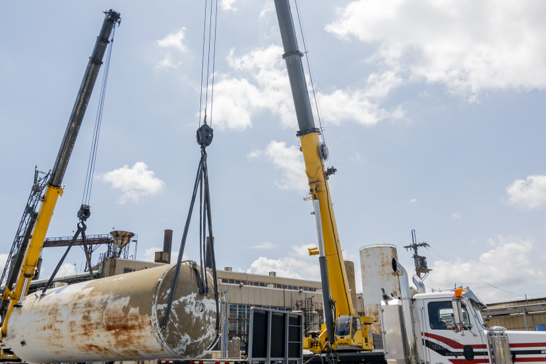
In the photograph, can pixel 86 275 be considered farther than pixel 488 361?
Yes

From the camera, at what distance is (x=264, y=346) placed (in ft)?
34.7

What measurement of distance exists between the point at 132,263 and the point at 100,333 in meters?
35.6

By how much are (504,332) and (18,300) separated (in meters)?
17.3

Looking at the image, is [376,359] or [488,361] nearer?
[488,361]

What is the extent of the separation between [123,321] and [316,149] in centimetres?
853

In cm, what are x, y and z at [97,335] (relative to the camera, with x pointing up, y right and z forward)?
(-411, -467, 1190)

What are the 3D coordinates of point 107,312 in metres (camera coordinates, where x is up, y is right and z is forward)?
(-3.43, -4.35, 11.71)

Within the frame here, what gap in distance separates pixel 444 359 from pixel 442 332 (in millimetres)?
488

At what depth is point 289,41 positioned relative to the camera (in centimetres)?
1715

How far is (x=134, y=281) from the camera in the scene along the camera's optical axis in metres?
11.8

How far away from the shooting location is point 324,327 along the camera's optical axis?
1483 centimetres

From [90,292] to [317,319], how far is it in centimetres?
2776

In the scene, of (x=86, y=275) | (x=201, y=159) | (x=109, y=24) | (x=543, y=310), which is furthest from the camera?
(x=86, y=275)

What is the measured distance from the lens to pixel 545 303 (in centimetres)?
2681

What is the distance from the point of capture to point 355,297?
4754 centimetres

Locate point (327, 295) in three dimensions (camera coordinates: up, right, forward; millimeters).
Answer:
(-3356, 1602, 13035)

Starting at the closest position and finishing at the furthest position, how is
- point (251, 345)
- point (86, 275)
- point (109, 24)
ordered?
point (251, 345) → point (109, 24) → point (86, 275)

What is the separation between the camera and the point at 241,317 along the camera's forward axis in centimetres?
4381

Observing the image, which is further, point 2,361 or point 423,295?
point 2,361

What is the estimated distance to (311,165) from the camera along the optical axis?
52.4 ft

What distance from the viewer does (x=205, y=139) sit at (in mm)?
12745

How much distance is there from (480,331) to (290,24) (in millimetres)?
13038
